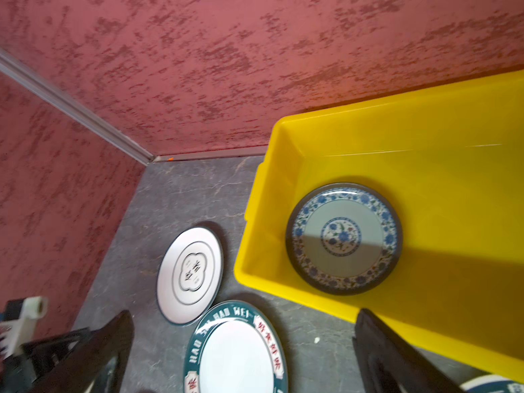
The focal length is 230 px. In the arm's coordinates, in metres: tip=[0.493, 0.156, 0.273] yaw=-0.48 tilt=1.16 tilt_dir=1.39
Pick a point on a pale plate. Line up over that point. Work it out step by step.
Pale plate: at (236, 363)
Going straight down, the gripper lands at: (360, 351)
Gap right in the image ≈ -0.177 m
Gap up in the image ≈ -0.012 m
Image right, in the arm's axes = (cos(yaw), sin(yaw)) = (cos(-0.48), sin(-0.48)) = (0.887, -0.462)
Image up, in the arm's axes = (-sin(yaw), cos(yaw)) = (0.462, 0.887)
Move = gap right × image right + gap up × image up = -0.177 × (0.887, -0.462) + (-0.012) × (0.462, 0.887) = (-0.163, 0.071) m
Goal = tip + move = (0.493, 0.156) + (-0.163, 0.071) = (0.330, 0.227) m
Distance to move = √((-0.163)² + 0.071²) = 0.178 m
Lined up already (within 0.02 m)? 0.178 ≥ 0.02, so no
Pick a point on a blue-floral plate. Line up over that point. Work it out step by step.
Blue-floral plate: at (343, 228)
Going straight down, the gripper lands at: (360, 351)
Gap right in the image ≈ 0.018 m (measured in the arm's xy plane; from this camera angle, the point appears left of the landing spot)
Gap up in the image ≈ 0.138 m
Image right, in the arm's axes = (cos(yaw), sin(yaw)) = (cos(-0.48), sin(-0.48)) = (0.887, -0.462)
Image up, in the arm's axes = (-sin(yaw), cos(yaw)) = (0.462, 0.887)
Move = gap right × image right + gap up × image up = 0.018 × (0.887, -0.462) + 0.138 × (0.462, 0.887) = (0.080, 0.114) m
Goal = tip + move = (0.493, 0.156) + (0.080, 0.114) = (0.573, 0.270) m
Distance to move = √(0.080² + 0.114²) = 0.139 m
Lined up already (within 0.02 m)? 0.139 ≥ 0.02, so no
